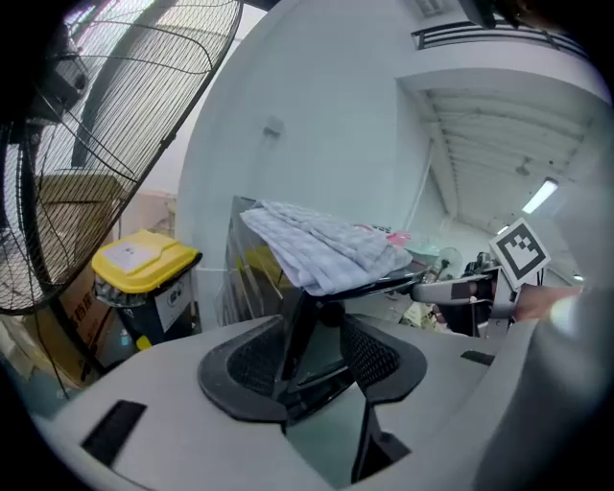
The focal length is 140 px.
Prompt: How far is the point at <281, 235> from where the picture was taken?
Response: The camera is separated from the point at <281, 235> by 127 millimetres.

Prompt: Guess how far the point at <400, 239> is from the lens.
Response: The point at <400, 239> sits 322 millimetres from the camera.

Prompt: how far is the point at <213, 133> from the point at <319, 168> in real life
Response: The distance of the point at <319, 168> from the point at <213, 133> is about 630 millimetres.

